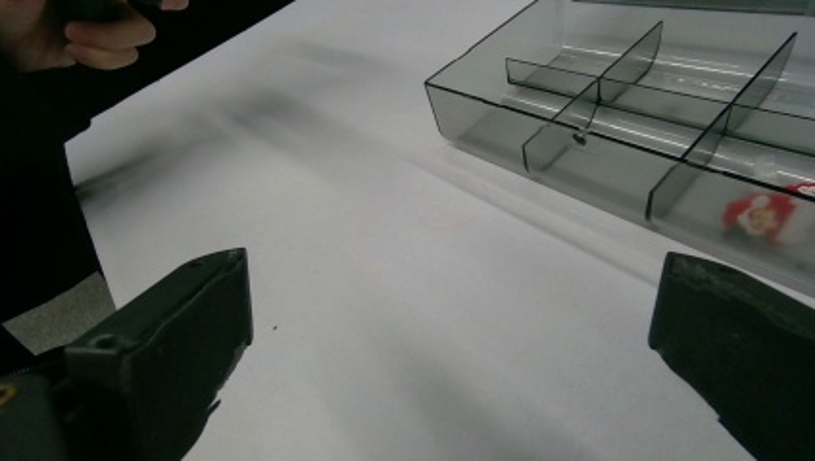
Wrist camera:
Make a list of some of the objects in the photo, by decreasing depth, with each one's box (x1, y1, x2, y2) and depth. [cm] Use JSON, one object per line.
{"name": "clear plastic divided tray", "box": [425, 0, 815, 296], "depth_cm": 19.3}
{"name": "red and white packet", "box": [723, 182, 815, 246], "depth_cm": 12.5}

